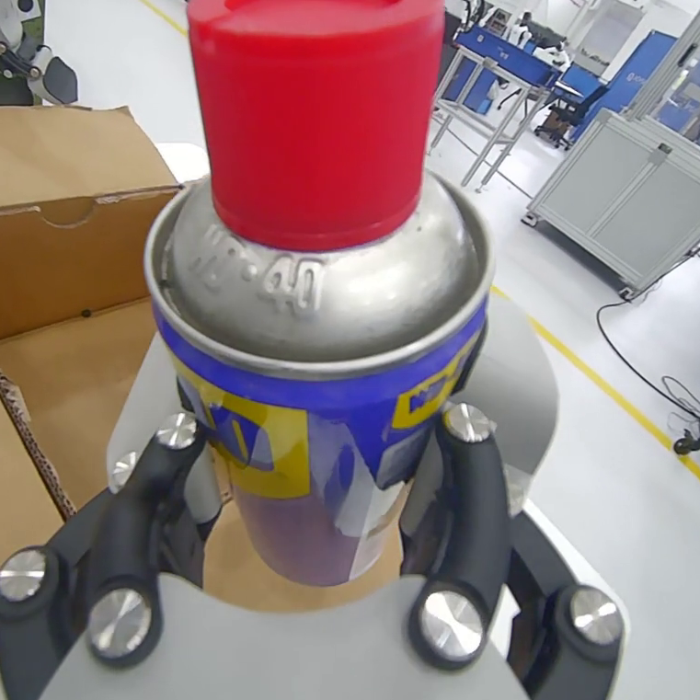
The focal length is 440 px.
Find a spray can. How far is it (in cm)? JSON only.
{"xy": [317, 282], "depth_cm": 6.8}
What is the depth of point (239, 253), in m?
0.07
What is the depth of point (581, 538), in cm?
134.0
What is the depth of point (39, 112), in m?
0.42
